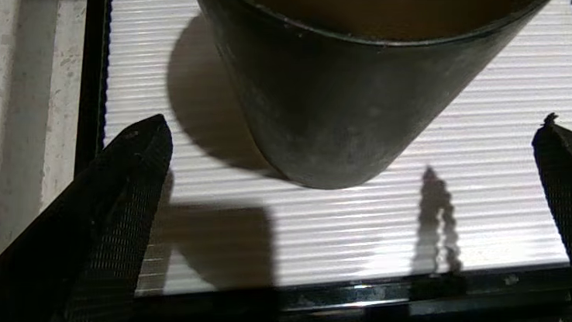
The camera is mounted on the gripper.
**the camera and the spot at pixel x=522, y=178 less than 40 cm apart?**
Yes

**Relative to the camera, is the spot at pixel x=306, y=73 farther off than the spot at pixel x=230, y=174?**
No

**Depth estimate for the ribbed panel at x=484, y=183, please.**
About 18.3 cm

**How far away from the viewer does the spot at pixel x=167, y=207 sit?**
About 18.0 cm

